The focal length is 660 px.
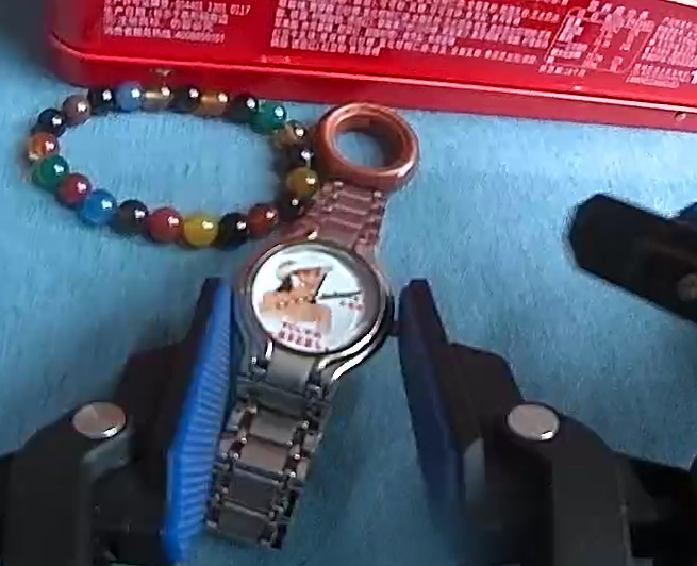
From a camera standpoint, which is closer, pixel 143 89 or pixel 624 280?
pixel 624 280

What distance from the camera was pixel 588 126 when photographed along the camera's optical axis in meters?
0.208

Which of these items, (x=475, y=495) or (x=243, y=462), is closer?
(x=475, y=495)

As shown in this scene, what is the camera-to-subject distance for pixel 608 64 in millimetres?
184

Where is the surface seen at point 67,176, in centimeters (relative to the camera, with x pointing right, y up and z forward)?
(-6.5, 2.3, 14.0)

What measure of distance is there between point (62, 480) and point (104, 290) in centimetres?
7.4

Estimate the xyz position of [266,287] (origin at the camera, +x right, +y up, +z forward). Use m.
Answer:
(-0.015, -0.001, 0.122)

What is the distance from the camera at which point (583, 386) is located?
15.3 centimetres

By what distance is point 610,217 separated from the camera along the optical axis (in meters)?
0.133

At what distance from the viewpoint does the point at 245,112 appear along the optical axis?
167mm

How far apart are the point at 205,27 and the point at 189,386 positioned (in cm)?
10.1

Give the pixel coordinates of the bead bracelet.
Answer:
(155, 169)

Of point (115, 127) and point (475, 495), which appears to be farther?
point (115, 127)

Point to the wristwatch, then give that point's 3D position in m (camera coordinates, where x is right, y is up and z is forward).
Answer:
(315, 308), at (-0.006, -0.005, 0.120)

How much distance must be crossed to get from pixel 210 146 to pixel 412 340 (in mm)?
84

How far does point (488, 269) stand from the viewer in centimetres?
16.5

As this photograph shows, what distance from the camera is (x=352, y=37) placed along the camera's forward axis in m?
0.161

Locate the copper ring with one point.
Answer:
(368, 143)

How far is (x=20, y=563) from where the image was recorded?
5.5 cm

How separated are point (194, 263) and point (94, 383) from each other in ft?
0.119
